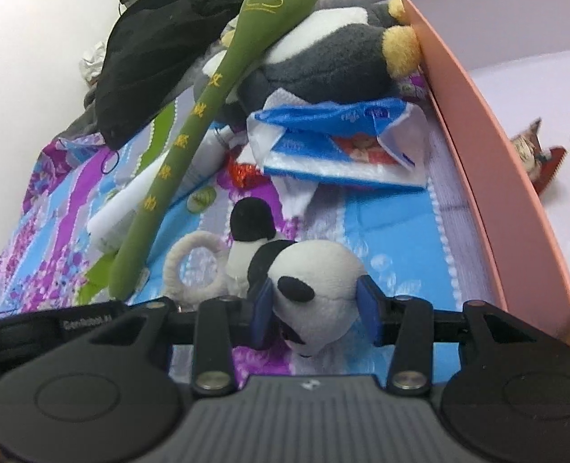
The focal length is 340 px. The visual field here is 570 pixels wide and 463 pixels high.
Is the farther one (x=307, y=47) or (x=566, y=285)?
(x=307, y=47)

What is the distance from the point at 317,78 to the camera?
286 millimetres

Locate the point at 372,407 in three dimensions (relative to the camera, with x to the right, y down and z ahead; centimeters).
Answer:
(1.6, 3.3, 5.5)

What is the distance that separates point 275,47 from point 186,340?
0.333 metres

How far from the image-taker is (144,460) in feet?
0.137

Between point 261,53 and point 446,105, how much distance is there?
0.221 m

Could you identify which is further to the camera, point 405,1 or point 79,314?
point 405,1

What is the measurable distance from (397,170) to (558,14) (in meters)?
0.291

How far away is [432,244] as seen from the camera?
0.221 meters

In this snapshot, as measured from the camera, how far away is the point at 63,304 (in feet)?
1.206

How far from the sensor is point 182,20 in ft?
1.671

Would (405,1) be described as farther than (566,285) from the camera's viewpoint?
Yes

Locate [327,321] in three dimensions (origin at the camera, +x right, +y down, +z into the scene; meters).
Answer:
(0.019, 0.042, 0.150)

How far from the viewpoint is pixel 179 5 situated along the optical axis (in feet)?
1.695

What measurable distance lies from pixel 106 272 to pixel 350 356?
0.337 metres

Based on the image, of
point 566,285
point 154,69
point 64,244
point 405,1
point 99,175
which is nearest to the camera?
point 566,285

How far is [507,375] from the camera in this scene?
5.5cm

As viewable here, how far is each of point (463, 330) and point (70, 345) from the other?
10.9 centimetres

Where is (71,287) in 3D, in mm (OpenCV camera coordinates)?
(-288, 80, 381)

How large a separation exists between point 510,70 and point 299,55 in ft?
0.781

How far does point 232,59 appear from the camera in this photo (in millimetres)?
330

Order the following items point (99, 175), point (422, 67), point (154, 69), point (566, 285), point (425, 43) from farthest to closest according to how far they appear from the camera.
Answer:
point (99, 175), point (154, 69), point (422, 67), point (425, 43), point (566, 285)

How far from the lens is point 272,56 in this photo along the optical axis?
0.332m
